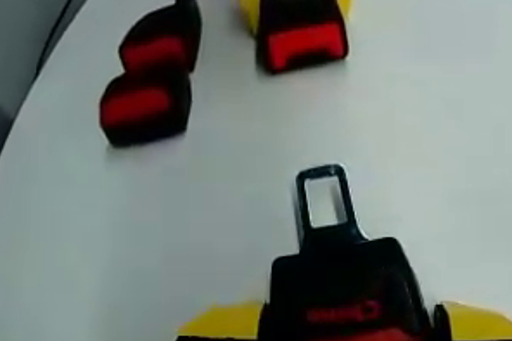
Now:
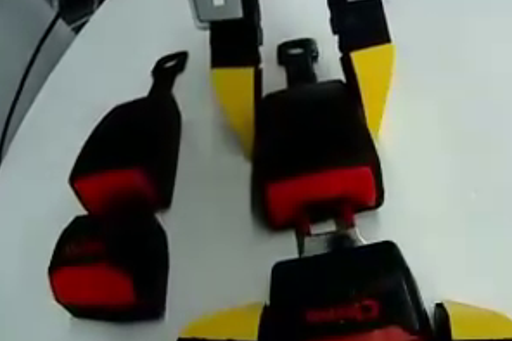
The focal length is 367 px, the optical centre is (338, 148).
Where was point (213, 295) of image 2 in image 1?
[225, 115]
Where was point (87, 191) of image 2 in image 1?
[131, 56]
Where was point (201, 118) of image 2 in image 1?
[217, 19]
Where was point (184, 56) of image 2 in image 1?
out of view
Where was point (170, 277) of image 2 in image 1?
[192, 110]
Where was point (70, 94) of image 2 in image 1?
[100, 20]
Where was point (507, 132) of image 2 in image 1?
[449, 23]
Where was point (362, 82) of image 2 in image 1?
out of view
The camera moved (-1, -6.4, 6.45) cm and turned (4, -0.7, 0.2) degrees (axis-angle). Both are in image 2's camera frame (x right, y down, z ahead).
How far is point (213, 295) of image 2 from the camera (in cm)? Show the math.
Same point in image 1: (225, 115)
Lens distortion: too large to triangulate
Depth by eye ≈ 13.5 cm
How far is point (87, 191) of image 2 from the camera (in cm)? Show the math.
Same point in image 1: (131, 56)
Lens distortion: too large to triangulate
Depth by eye ≈ 14.4 cm
